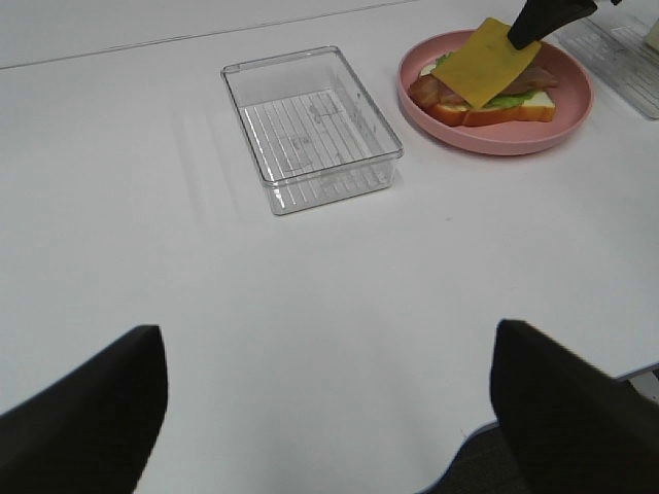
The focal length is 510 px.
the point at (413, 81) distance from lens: 578 mm.
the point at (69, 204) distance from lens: 482 mm.
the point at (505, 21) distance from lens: 703 mm.
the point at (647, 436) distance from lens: 72 mm.
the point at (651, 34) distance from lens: 643 mm.
